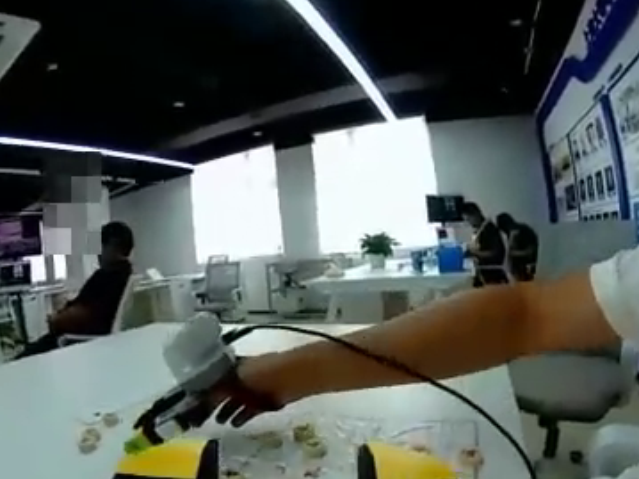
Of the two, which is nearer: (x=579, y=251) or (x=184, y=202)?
(x=579, y=251)

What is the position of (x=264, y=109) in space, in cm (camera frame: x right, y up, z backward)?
(-66.9, 167.0, -458.6)

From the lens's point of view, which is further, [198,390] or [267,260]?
[267,260]

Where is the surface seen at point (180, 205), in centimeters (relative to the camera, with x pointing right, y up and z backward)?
(-230.8, 59.5, -600.6)

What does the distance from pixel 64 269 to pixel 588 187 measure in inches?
261.77

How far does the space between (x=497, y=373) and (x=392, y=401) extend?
0.650 feet

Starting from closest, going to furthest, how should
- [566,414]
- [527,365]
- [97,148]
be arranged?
[566,414]
[527,365]
[97,148]

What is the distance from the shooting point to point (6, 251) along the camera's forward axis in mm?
2385

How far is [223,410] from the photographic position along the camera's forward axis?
0.405m

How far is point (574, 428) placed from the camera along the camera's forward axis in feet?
4.244

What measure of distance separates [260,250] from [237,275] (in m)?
1.031

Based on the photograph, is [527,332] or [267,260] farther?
[267,260]

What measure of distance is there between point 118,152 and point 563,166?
5530 millimetres

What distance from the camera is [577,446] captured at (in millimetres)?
1147

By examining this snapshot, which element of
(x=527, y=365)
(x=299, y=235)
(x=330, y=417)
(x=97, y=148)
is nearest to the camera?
(x=330, y=417)

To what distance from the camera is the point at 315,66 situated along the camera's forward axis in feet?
12.498

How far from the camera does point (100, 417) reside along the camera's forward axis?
463 mm

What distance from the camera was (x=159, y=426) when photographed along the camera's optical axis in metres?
0.367

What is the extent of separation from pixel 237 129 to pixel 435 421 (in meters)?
4.898

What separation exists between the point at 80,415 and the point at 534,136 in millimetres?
5315

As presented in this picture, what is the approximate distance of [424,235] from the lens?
472.1cm

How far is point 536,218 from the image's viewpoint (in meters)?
4.259

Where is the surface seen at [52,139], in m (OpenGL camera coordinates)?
(-3.152, 1.299, -3.595)
